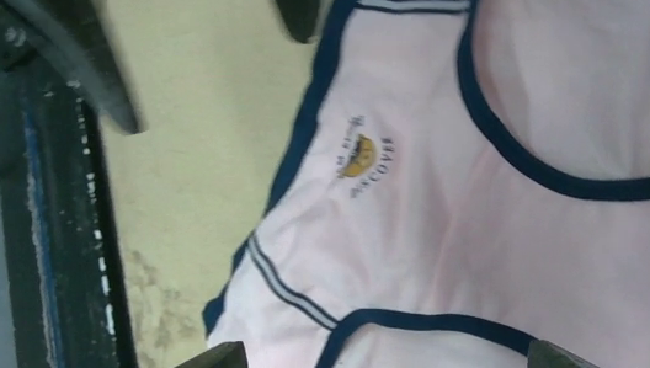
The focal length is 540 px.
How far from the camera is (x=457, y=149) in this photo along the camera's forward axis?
0.225 meters

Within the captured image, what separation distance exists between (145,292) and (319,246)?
0.479 ft

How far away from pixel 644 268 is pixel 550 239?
0.114 ft

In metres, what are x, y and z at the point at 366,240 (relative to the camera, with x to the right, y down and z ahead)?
(0.019, 0.026, 0.244)

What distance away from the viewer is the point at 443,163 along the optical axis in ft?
0.750

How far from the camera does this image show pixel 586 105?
195 mm

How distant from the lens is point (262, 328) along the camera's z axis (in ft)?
0.890

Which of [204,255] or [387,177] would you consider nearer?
[387,177]

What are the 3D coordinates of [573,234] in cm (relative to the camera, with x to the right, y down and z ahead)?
(9.5, 1.9, 19.3)

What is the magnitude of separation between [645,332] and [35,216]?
399mm

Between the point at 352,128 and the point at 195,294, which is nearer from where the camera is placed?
the point at 352,128

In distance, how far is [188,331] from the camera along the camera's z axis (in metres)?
0.318

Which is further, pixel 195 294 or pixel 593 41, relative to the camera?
pixel 195 294

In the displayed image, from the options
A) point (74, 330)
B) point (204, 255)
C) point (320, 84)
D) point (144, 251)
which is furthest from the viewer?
point (74, 330)

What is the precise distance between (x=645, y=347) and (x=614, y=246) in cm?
3.7

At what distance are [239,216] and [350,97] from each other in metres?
0.093

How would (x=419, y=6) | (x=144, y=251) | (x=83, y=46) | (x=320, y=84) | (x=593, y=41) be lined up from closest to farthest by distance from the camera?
(x=83, y=46)
(x=593, y=41)
(x=419, y=6)
(x=320, y=84)
(x=144, y=251)

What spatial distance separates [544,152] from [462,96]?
0.043 metres

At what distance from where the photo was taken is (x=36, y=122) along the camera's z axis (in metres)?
0.425

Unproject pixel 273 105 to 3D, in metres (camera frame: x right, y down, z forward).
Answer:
(-0.026, -0.041, 0.292)

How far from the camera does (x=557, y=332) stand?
193 mm

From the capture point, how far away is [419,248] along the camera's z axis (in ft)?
0.759

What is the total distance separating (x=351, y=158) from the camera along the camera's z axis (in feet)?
0.845
